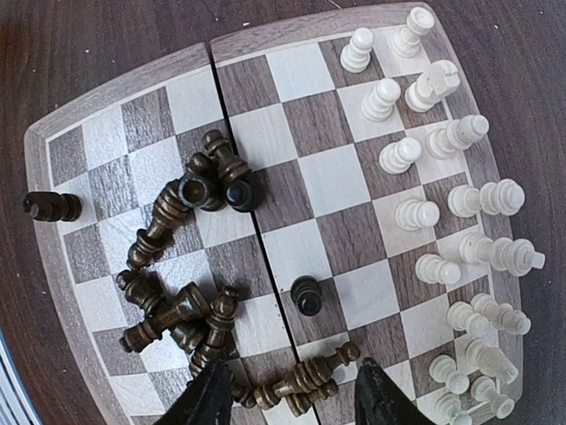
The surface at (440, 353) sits 14.7 cm from the camera.
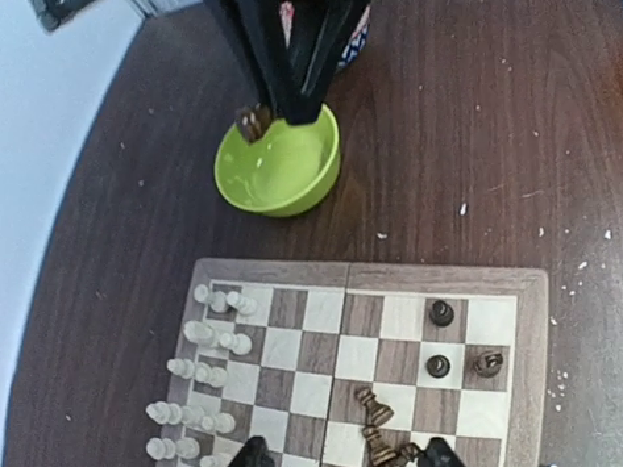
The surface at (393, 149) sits 38.1 cm from the camera.
